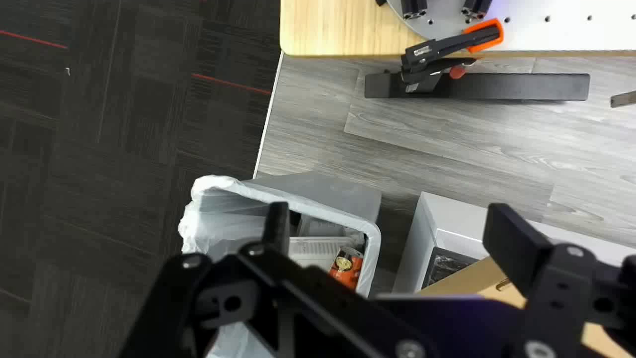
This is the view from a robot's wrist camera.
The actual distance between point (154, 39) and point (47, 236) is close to 1.1 m.
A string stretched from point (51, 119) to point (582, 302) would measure 2.1 m.
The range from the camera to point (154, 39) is 1.5 m.
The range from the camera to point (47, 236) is 1.7 m.
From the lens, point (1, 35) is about 1.7 m away.
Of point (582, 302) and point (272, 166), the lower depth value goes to point (582, 302).
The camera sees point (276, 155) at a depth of 1.4 m.
